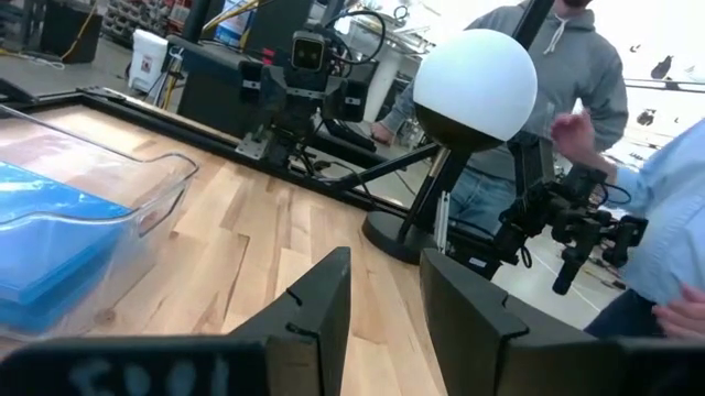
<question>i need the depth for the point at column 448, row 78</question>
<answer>22.7 in</answer>
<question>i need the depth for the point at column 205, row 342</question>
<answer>1.4 in</answer>
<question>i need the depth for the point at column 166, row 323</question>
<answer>11.5 in</answer>
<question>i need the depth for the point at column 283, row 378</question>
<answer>1.6 in</answer>
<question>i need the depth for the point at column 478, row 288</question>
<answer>3.1 in</answer>
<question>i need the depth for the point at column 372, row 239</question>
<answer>24.1 in</answer>
